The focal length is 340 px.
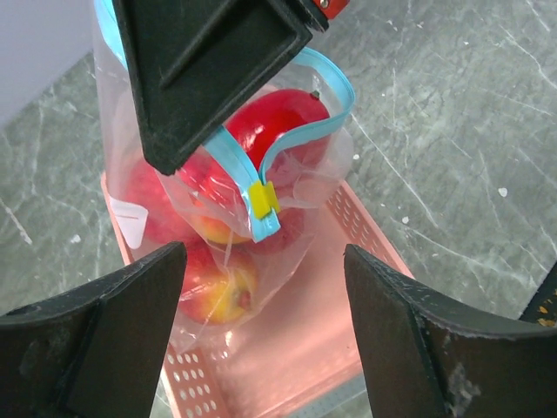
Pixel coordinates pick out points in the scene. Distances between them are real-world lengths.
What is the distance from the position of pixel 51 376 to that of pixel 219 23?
102 mm

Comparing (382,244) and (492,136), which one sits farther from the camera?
(492,136)

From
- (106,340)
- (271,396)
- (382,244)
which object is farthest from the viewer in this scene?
(271,396)

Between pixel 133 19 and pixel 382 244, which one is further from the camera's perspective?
pixel 382 244

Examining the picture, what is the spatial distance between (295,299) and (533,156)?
11.91 inches

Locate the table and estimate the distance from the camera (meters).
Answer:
[461, 131], 0.395 meters

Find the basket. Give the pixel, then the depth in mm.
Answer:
(361, 228), 308 mm

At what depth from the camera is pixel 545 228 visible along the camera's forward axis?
0.337 m

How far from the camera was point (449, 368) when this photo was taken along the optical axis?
6.9 centimetres

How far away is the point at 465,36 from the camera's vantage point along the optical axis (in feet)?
1.472

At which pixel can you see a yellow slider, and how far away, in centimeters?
[260, 199], 14.2 centimeters

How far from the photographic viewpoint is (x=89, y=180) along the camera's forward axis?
1.511 feet

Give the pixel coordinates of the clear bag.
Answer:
[324, 167]

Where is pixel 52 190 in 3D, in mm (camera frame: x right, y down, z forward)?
(-310, -29, 465)

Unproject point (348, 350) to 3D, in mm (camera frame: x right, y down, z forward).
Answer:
(67, 132, 323)

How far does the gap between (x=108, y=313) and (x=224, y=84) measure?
79 mm

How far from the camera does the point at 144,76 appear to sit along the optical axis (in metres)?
0.118

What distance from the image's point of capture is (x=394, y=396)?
0.317 feet

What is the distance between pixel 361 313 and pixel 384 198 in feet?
0.890

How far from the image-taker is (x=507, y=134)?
383 mm

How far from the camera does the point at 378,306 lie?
0.360 feet
